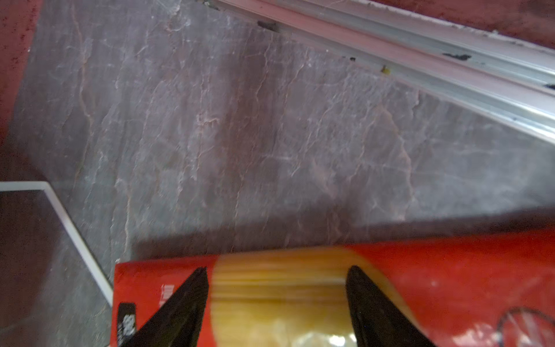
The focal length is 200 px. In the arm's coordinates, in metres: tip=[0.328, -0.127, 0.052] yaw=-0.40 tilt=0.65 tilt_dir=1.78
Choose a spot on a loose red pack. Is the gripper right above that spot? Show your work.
Loose red pack: pixel (450, 271)
Where the gripper would land: (283, 267)
Gap right in the picture ≈ 0.074 m
Gap up in the picture ≈ 0.009 m (measured parallel to the ground, though from here the point appears below the landing spot)
Picture right, in the arm's axes = (cos(yaw), sin(yaw)) = (cos(-0.40), sin(-0.40)) = (0.921, -0.389)
Picture up, in the arm's axes = (-sin(yaw), cos(yaw)) = (0.389, 0.921)
Move = gap right × picture right + gap up × picture up = 0.074 × (0.921, -0.389) + 0.009 × (0.389, 0.921) = (0.072, -0.020) m
Target = tip + move = (0.328, -0.127) + (0.072, -0.020) = (0.400, -0.147) m
Distance to move = √(0.072² + (-0.020)²) = 0.075 m
Lined up (within 0.02 m)? 0.075 ≥ 0.02, so no
